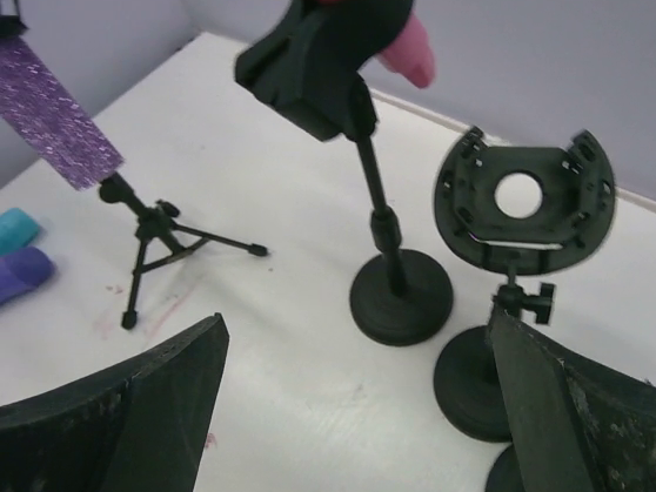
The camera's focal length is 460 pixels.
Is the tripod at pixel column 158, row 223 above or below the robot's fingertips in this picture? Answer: In the picture, the tripod at pixel column 158, row 223 is above the robot's fingertips.
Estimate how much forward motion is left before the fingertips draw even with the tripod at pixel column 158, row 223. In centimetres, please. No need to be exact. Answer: Approx. 27 cm.
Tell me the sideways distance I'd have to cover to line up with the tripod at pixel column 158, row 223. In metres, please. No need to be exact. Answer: Estimate: 0.23 m left.
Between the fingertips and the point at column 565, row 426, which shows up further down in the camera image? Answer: The point at column 565, row 426 is further down in the camera image.
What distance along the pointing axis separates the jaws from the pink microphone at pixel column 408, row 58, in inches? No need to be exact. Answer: Something like 7 in.
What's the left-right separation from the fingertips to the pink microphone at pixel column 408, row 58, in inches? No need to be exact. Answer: About 1 in right, I think.
